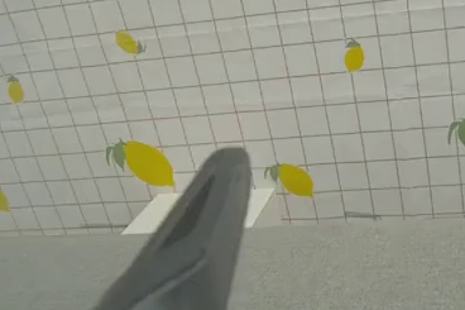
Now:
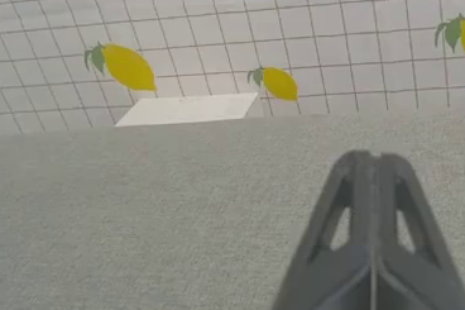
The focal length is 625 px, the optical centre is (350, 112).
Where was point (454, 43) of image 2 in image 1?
out of view
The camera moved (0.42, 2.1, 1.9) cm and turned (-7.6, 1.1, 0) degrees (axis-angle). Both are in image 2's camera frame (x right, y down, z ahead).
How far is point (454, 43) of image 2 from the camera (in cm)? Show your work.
Match in image 1: out of view, so can't triangulate
Depth ~ 92.0 cm
